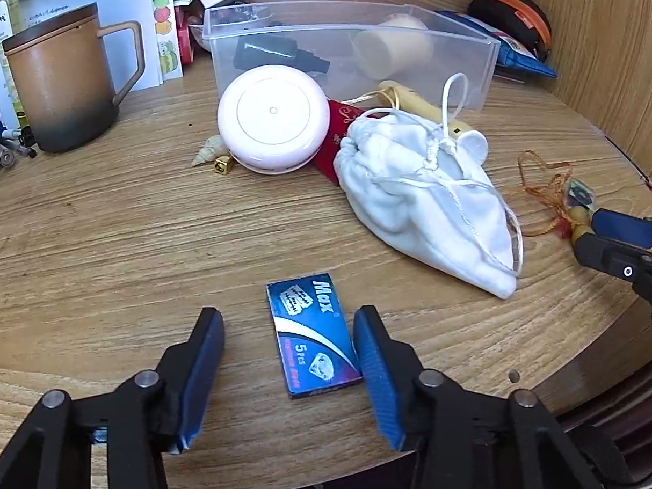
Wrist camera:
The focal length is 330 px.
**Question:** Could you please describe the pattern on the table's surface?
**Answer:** The table's surface has a streaky wood-grain pattern.

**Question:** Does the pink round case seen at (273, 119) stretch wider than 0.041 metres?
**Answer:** yes

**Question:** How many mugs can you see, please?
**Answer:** Just one mug.

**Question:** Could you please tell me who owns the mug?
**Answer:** I'm sorry, but I can't tell from the photo who owns the mug.

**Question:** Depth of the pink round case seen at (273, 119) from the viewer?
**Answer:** Depth: 0.167 metres.

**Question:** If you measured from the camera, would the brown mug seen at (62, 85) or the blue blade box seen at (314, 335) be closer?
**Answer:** It's the blue blade box.

